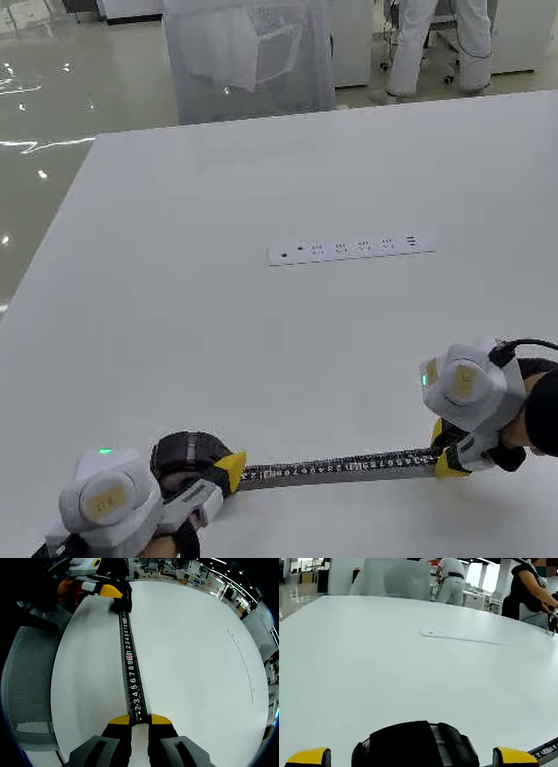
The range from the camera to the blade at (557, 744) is 18.3 cm.
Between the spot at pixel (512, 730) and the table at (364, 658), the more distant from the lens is the table at (364, 658).
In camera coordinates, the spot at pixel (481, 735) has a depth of 20.8 cm.
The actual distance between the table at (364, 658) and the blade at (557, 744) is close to 37.4 cm.
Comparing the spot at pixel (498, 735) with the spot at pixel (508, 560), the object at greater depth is the spot at pixel (508, 560).
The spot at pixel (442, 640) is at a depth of 49.1 cm.
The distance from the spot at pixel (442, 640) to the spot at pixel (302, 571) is 611.5 cm.
